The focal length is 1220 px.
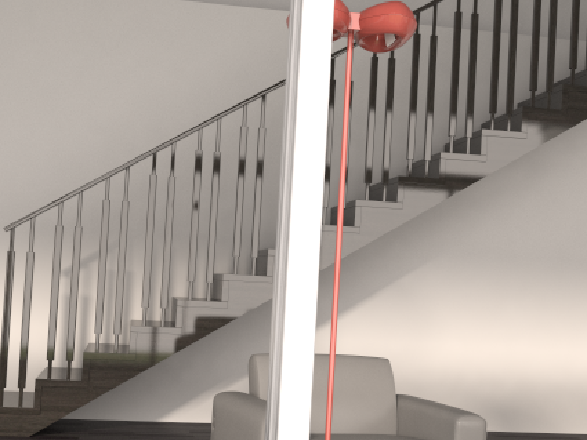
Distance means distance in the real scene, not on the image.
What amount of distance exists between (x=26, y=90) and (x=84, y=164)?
65 cm

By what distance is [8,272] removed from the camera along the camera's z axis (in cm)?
766

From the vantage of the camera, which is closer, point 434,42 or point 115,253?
point 434,42

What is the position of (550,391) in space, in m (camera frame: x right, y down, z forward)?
(1.94, 1.29, 9.09)

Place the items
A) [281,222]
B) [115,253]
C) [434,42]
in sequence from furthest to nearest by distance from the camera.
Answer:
[115,253], [434,42], [281,222]

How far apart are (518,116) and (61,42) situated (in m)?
3.23

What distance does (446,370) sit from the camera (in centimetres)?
899

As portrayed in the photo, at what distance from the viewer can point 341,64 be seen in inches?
354

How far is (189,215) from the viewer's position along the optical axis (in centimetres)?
881

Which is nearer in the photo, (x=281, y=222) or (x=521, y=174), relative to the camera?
(x=281, y=222)

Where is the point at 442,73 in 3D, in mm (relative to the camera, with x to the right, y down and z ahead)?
(1114, -1093, 9086)

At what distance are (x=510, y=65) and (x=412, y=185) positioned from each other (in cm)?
106

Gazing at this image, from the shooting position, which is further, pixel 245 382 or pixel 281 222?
pixel 245 382

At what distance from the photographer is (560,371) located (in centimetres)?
911

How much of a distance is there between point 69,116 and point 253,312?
6.18 ft

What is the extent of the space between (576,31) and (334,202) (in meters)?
2.12

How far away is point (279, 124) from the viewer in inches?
351

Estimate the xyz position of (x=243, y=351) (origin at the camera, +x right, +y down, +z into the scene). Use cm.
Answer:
(-35, 94, 881)

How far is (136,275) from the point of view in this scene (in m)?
8.73

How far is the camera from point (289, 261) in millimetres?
2093

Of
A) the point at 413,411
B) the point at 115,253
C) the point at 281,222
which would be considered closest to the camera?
the point at 281,222

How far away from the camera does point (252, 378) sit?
5.35m

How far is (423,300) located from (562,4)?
3.05 m
